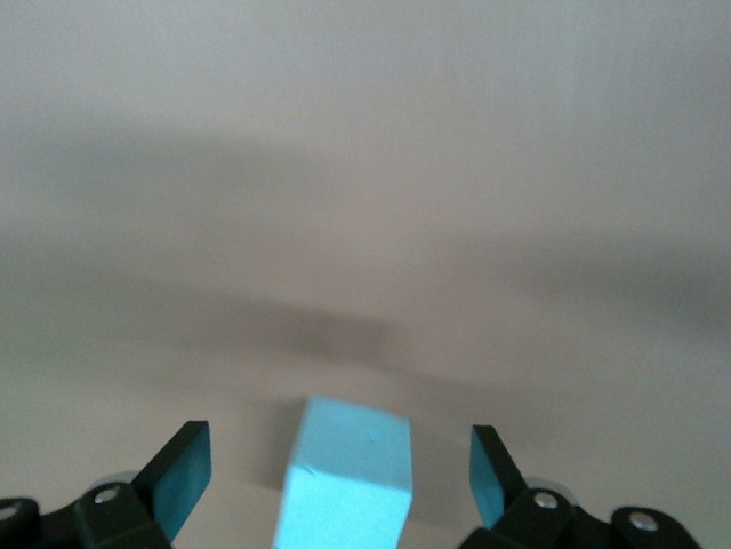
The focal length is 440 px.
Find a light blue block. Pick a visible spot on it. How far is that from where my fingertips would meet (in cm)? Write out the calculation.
Where the fingertips would meet: at (341, 447), depth ≈ 16.4 cm
Light blue block: at (346, 498), depth ≈ 17.7 cm
Forward = object depth - fingertip depth = 17.7 - 16.4 = 1.3 cm
Right of the fingertips ≈ 0.1 cm
Down from the fingertips ≈ 2.6 cm
Straight-line distance = √(forward² + right² + down²) = √(1.3² + 0.1² + 2.6²) = 2.9 cm
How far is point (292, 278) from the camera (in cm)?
23.3
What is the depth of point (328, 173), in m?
0.214
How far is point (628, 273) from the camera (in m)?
0.219
